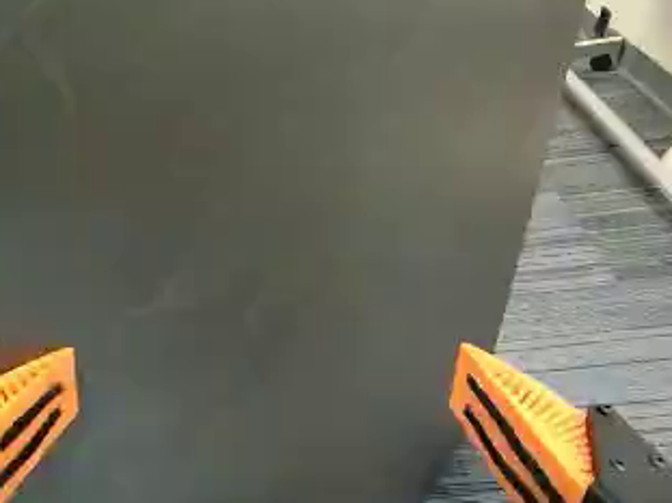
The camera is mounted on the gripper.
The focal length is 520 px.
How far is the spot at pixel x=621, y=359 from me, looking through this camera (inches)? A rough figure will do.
47
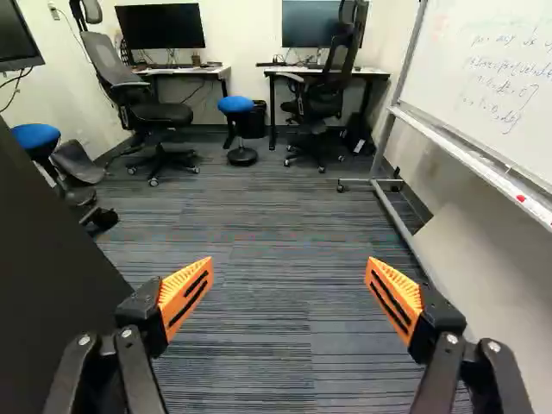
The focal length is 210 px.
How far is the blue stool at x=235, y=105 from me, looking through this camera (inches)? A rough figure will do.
68
